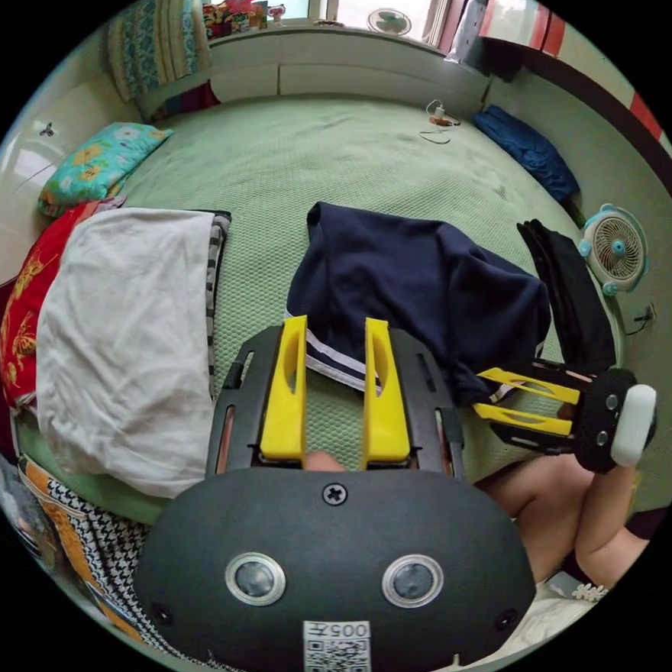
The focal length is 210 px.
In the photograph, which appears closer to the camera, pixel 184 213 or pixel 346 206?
pixel 184 213

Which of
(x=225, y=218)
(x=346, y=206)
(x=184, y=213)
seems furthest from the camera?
(x=346, y=206)

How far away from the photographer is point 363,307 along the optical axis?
287 millimetres

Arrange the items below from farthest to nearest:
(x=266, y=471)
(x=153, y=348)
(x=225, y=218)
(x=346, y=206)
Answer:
(x=346, y=206), (x=225, y=218), (x=153, y=348), (x=266, y=471)

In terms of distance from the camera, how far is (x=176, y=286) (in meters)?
0.231

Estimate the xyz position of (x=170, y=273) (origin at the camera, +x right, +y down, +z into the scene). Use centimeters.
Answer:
(-22.0, -8.2, 22.9)

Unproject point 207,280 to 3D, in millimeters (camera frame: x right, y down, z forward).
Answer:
(-175, -75, 257)

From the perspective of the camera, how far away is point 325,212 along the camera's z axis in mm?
304

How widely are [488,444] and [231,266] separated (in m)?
0.482

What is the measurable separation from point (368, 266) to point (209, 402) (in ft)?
0.922

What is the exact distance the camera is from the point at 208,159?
0.421m

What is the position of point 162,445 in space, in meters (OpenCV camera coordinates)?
(-0.204, 0.129, 0.183)

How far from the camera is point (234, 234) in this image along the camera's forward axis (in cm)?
31.9

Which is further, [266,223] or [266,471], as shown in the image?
[266,223]

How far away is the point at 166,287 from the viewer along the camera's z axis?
222mm

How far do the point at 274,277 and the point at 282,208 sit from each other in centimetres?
15.3

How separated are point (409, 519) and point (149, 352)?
284 mm

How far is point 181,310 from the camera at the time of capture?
227 mm

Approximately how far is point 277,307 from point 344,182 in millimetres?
314

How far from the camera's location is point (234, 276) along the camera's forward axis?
0.296m

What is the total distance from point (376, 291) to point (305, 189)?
0.871 feet

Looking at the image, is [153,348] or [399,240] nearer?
[153,348]

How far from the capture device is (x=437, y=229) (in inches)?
13.28
